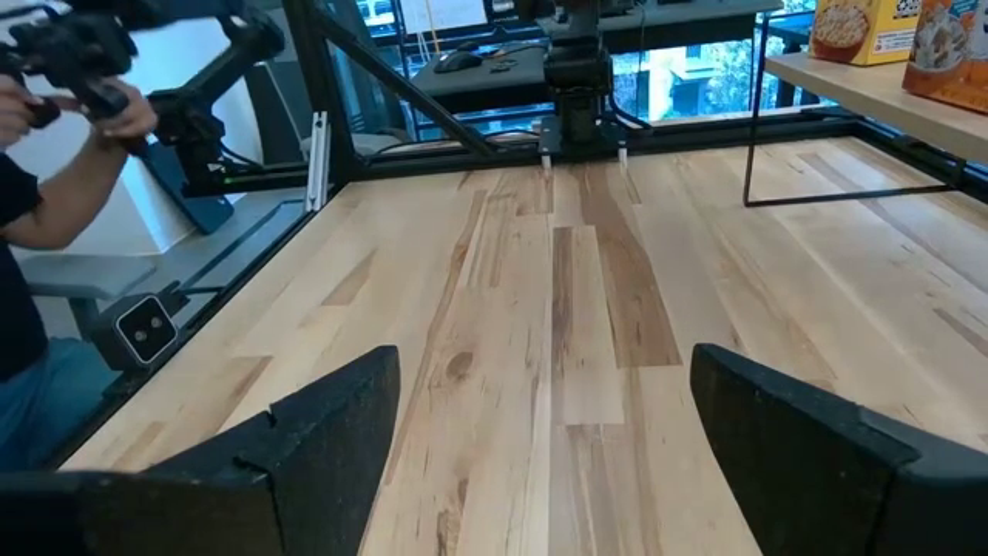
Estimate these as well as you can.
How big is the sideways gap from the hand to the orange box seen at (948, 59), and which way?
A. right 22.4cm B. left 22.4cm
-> A. right 22.4cm
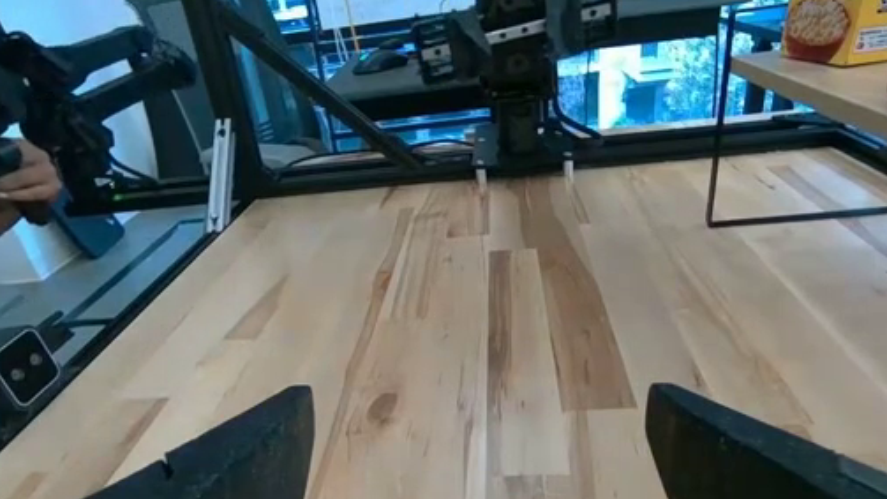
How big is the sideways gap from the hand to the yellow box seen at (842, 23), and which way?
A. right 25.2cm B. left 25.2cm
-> A. right 25.2cm
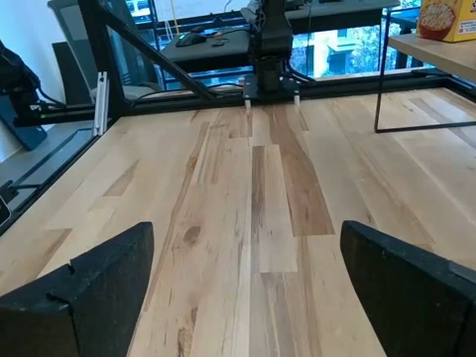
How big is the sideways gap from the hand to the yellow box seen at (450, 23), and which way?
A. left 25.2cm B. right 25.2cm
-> B. right 25.2cm
